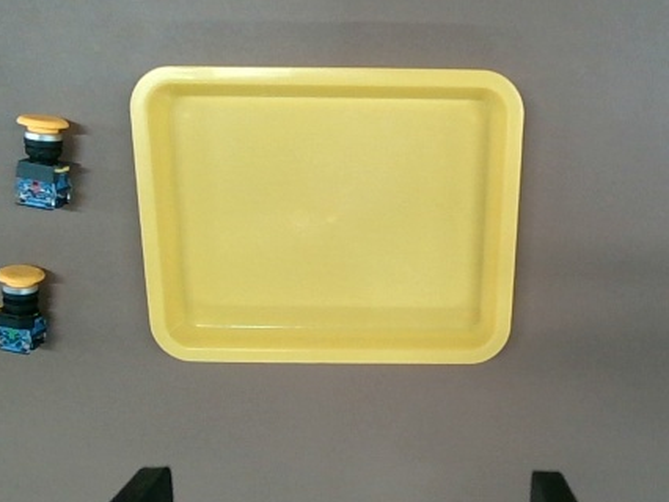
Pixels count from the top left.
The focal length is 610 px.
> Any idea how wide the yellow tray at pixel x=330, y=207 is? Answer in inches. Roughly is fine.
Looks like 13 in.
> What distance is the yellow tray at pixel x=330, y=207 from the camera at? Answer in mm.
It's roughly 558 mm from the lens.
